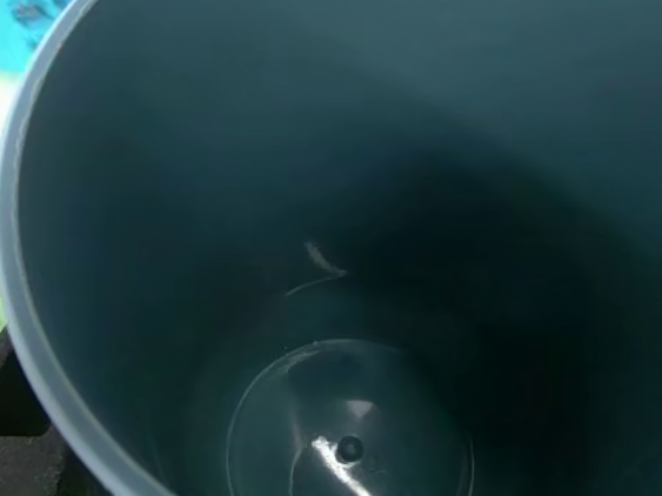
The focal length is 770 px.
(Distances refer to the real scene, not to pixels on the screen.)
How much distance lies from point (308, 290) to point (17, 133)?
96 millimetres

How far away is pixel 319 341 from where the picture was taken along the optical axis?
17.5 centimetres

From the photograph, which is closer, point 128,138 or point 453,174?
point 128,138

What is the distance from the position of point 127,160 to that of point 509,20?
5.5 centimetres

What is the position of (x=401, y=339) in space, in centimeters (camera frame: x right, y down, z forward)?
(1.6, 2.0, 17.3)

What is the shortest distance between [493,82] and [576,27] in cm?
1.6

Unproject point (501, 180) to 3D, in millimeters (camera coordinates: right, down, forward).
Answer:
(28, -11, 127)

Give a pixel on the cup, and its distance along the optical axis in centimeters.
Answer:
[429,221], 14.4 centimeters

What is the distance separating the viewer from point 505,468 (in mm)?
156

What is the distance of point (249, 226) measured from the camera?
5.46 inches

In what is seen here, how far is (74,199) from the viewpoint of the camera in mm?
88

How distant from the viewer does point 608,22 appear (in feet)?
0.319

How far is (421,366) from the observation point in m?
0.173

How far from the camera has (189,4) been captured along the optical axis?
0.095 m

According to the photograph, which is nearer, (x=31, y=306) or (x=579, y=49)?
(x=31, y=306)

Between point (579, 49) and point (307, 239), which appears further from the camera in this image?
point (307, 239)

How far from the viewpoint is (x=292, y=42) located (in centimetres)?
10.9
